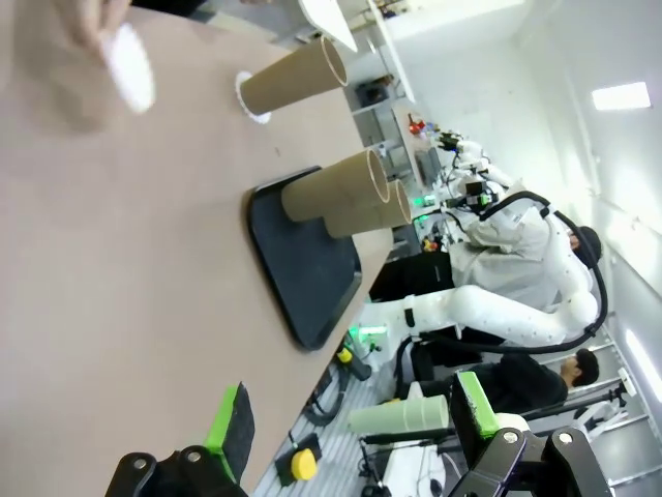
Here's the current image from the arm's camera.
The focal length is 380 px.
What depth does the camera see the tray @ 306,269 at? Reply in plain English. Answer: The camera's distance to the tray @ 306,269 comes out to 62.6 centimetres.
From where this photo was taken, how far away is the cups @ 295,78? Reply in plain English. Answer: Seen from the camera, the cups @ 295,78 lie at a depth of 51.8 centimetres.
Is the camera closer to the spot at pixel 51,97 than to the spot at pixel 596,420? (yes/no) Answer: yes
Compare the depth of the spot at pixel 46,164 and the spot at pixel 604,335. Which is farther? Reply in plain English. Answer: Ranking the spot at pixel 46,164 and the spot at pixel 604,335 by depth, the farther comes out as the spot at pixel 604,335.
